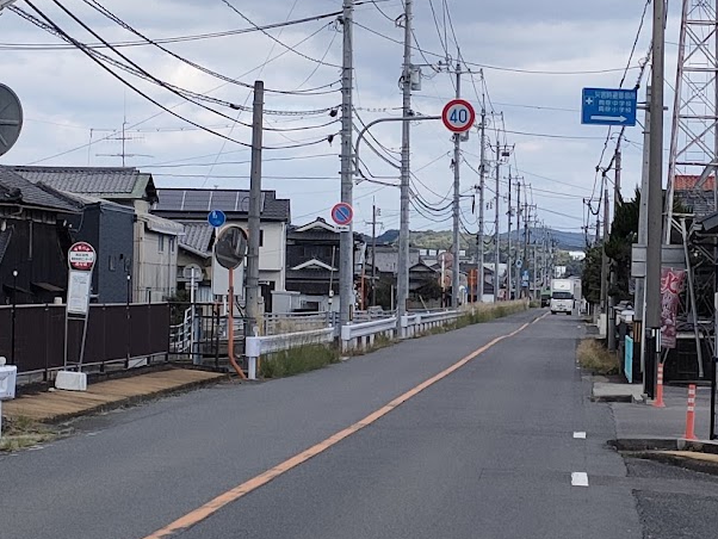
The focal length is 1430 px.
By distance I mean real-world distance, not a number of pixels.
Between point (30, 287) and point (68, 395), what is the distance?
16.7 m

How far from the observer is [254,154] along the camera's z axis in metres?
34.2

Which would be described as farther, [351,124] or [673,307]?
[351,124]

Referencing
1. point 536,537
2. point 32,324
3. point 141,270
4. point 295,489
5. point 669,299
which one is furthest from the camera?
point 141,270

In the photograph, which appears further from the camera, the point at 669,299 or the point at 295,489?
the point at 669,299

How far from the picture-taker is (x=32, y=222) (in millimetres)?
39367

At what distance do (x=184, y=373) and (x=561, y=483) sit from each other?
16657 millimetres

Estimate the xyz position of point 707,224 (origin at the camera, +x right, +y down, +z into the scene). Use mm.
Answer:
(7240, -927, 29635)

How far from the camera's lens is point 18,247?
38.3 m

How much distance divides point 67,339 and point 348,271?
57.1 feet

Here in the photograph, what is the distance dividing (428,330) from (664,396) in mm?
35508

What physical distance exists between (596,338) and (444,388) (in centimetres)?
2957

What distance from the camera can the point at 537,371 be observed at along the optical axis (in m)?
34.8

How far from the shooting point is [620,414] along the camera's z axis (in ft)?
76.9

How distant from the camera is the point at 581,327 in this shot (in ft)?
256

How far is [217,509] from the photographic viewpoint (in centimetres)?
1189

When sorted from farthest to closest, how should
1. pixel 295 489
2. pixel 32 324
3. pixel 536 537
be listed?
pixel 32 324
pixel 295 489
pixel 536 537

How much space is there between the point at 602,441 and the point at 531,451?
6.61 feet

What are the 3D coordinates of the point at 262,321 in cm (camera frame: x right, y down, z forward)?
(-279, 151, 4174)

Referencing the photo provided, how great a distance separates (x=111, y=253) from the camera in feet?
151

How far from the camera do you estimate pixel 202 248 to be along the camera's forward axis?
70.7 metres

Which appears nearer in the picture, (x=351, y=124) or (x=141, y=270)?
(x=351, y=124)

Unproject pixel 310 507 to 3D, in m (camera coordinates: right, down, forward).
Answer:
(-0.41, 2.04, 12.23)
